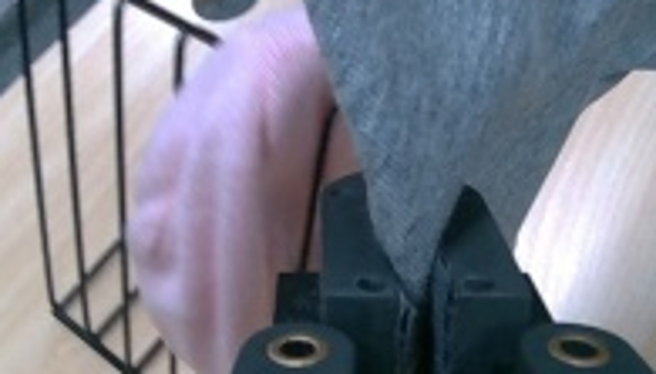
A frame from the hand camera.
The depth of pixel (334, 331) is 7.6 centimetres.
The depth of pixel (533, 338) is 7.5 centimetres.
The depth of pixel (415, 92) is 8.6 centimetres.
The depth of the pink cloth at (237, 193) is 20.3 centimetres.
